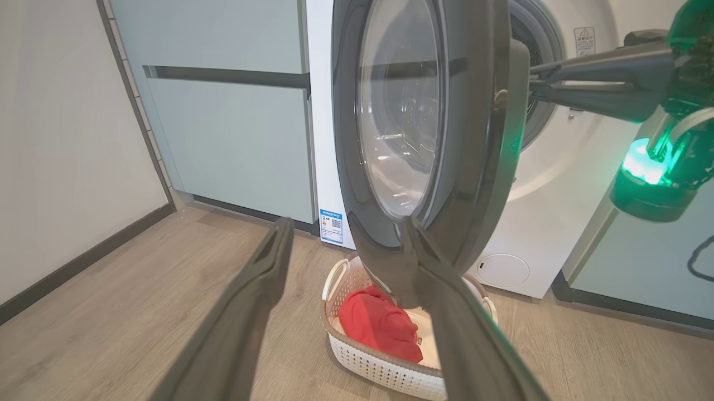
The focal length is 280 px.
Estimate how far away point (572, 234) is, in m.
0.550
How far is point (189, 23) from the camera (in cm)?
62.3
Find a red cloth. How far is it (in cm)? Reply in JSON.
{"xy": [375, 322], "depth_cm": 50.5}
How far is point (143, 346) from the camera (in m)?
0.583
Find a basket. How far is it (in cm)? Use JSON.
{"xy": [415, 379], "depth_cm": 43.3}
